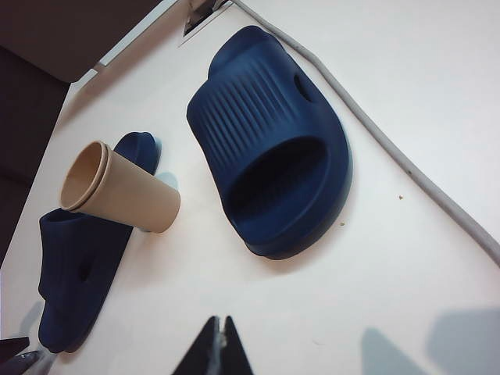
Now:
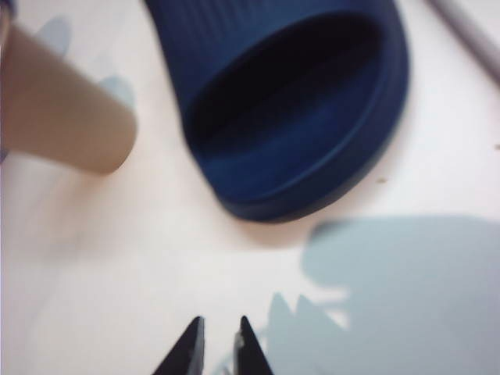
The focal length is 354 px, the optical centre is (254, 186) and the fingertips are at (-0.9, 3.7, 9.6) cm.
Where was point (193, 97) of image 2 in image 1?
[226, 188]
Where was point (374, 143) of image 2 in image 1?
[331, 201]
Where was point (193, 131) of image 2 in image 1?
[228, 207]
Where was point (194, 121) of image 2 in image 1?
[229, 201]
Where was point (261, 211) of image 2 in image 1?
[270, 248]
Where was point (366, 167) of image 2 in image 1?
[330, 216]
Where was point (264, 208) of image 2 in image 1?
[271, 246]
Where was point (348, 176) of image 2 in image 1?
[319, 222]
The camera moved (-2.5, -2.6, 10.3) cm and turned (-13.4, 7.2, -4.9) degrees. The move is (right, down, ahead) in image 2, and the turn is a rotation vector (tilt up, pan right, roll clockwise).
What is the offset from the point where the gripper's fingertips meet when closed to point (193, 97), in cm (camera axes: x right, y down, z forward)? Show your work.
Match in image 1: (226, 188)
Lens distortion: small
Corrected for the turn = (226, 188) rotated by (13.4, -7.2, 4.9) degrees = (183, 98)
Parallax in x = 183 - 193 = -10 px
Pixels from centre = 183 - 254 = -71 px
Depth = (focal length * move right - pixels from centre * move ahead) / parallax = (354 * (-2.5) - (-71) * 10.3) / (-10) = (-885 - (-731.3)) / (-10) = -153.7 / (-10) = 15.4 cm
Right of the camera = (x - centre x) * depth / focal length = (193 - 254) * 15.4 / 354 = -2.7 cm
Down from the camera = (y - centre y) * depth / focal length = (97 - 186) * 15.4 / 354 = -3.9 cm
Offset = (right, down, depth) - fingertips = (-2.7, -3.9, 15.4) - (-0.9, 3.7, 9.6) = (-1.8, -7.6, 5.8) cm
If I closed now, would that point be between the fingertips? no
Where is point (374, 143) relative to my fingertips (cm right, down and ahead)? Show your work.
Match in image 1: (331, 201)
Lens distortion: small
Corrected for the turn = (331, 201) rotated by (13.4, -7.2, 4.9) degrees = (288, 123)
Parallax in x = 288 - 374 = -86 px
Pixels from centre = 288 - 254 = 34 px
Depth = (focal length * move right - pixels from centre * move ahead) / parallax = (354 * (-2.5) - 34 * 10.3) / (-86) = (-885 - 350.2) / (-86) = -1235.2 / (-86) = 14.4 cm
Right of the camera = (x - centre x) * depth / focal length = (374 - 254) * 14.4 / 354 = 4.9 cm
Down from the camera = (y - centre y) * depth / focal length = (143 - 186) * 14.4 / 354 = -1.7 cm
Offset = (right, down, depth) - fingertips = (4.9, -1.7, 14.4) - (-0.9, 3.7, 9.6) = (5.8, -5.4, 4.8) cm
If I closed now, would that point be between the fingertips? no
